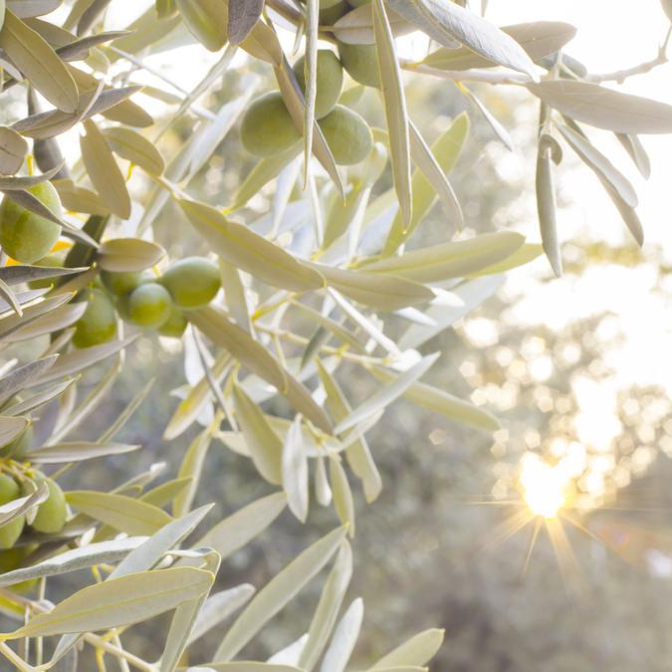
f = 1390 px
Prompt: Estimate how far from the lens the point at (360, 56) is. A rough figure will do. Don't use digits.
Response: Fourteen inches.

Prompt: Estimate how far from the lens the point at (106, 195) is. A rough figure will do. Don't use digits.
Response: Fifteen inches.

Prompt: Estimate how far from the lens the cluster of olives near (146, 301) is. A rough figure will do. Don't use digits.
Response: Sixteen inches.

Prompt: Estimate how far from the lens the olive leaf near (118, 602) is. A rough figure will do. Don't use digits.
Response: Thirteen inches.

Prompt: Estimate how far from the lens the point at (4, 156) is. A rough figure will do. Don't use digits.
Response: Thirteen inches.

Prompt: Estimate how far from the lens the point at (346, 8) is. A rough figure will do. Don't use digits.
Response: Fourteen inches.

